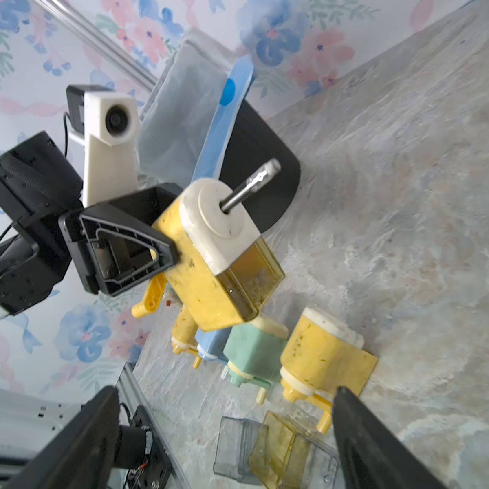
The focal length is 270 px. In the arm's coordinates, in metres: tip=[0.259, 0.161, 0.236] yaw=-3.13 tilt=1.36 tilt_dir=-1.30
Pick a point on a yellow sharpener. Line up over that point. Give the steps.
Yellow sharpener: pixel (215, 291)
Spot straight below the gripper: (467, 473)
Offset right in the picture ≈ -0.033 m
Offset up in the picture ≈ 0.068 m
Picture right, in the arm's axes = (cos(yaw), sin(yaw)) = (cos(-3.13), sin(-3.13)) = (-1.000, -0.012)
Picture up, in the arm's axes = (-sin(yaw), cos(yaw)) = (0.012, -1.000)
Move = offset right × picture right + offset up × picture up = -0.033 × (-1.000, -0.012) + 0.068 × (0.012, -1.000) = (0.034, -0.068) m
New position = tip + move = (0.259, 0.161) + (0.034, -0.068) = (0.293, 0.093) m
Length of the move = √(0.034² + (-0.068)²) = 0.076 m
Already lined up (within 0.02 m)? 0.076 ≥ 0.02, so no
